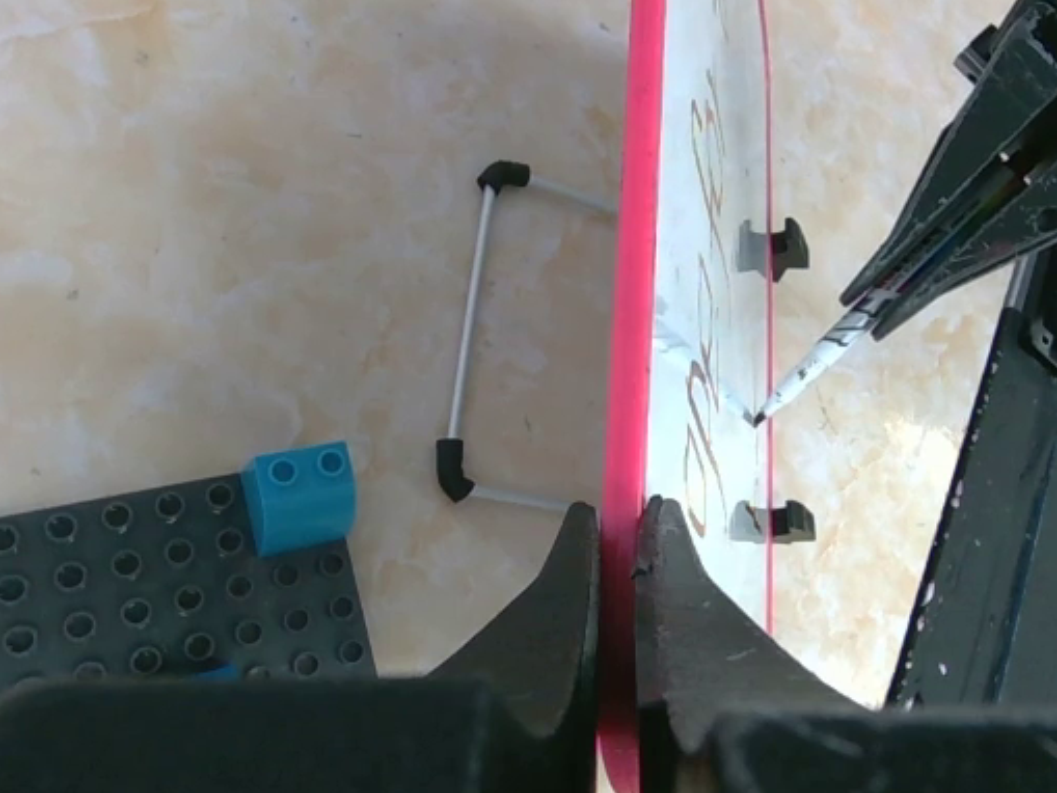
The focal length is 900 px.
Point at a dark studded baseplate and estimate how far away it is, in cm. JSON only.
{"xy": [117, 584], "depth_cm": 29.1}
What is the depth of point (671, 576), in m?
0.111
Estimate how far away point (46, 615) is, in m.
0.280
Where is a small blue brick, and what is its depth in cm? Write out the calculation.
Pixel: (302, 478)
Endpoints: (247, 509), (353, 487)
Span in the image = √((353 − 247)² + (509 − 487)²) = 108 px
Actual span ≈ 3.4 cm
Depth = focal length × actual span / span in the image = 900 × 3.4 / 108 = 28.3 cm
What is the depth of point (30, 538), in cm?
28.2
